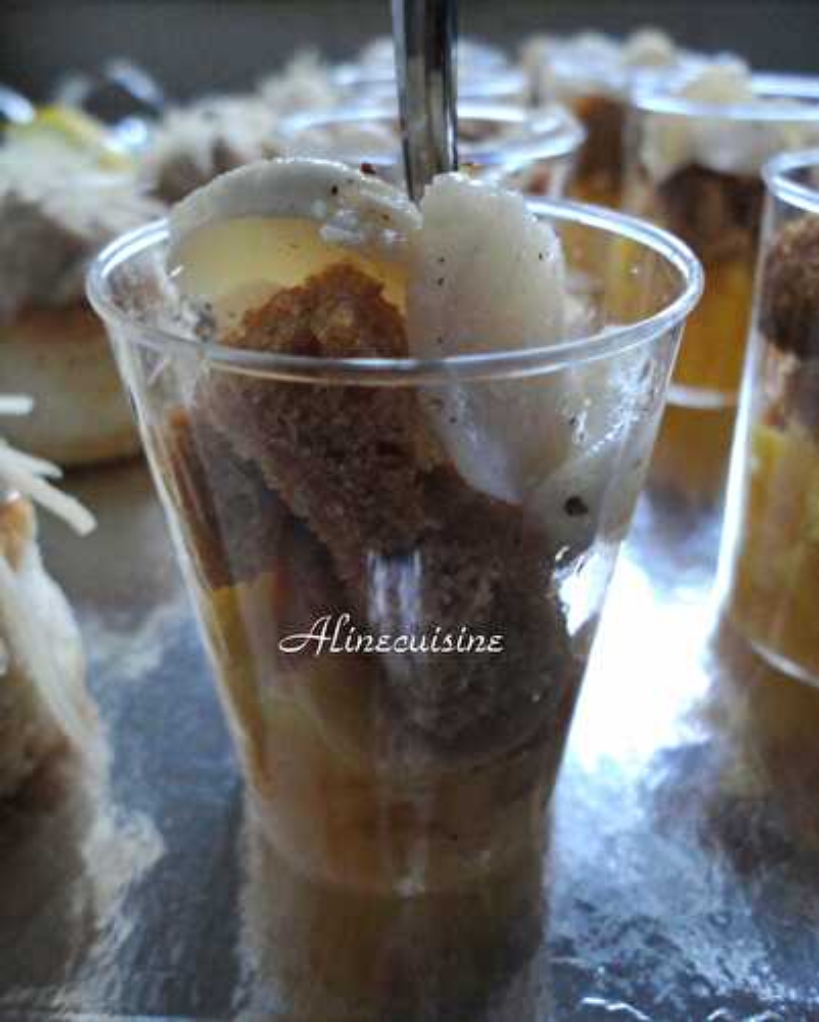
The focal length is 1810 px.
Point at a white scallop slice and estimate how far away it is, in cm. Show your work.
Pixel: (489, 313)
Edges: (468, 178), (517, 501)
Apparent size = sqrt((517 - 468)**2 + (501 - 178)**2) = 327 px
Actual size ~ 2.7 cm
Depth = focal length * actual size / apparent size = 1810 * 2.7 / 327 = 14.9 cm
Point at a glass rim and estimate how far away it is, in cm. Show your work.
Pixel: (417, 364)
Edges: (105, 321), (699, 297)
Apparent size = sqrt((699 - 105)**2 + (321 - 297)**2) = 594 px
Actual size ~ 4.8 cm
Depth = focal length * actual size / apparent size = 1810 * 4.8 / 594 = 14.6 cm
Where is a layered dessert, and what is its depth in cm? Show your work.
Pixel: (393, 509)
Edges: (356, 172), (429, 890)
Apparent size = sqrt((429 - 356)**2 + (890 - 172)**2) = 722 px
Actual size ~ 6.1 cm
Depth = focal length * actual size / apparent size = 1810 * 6.1 / 722 = 15.3 cm
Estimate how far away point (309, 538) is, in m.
0.153
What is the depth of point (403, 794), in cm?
16.6
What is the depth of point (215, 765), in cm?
19.3
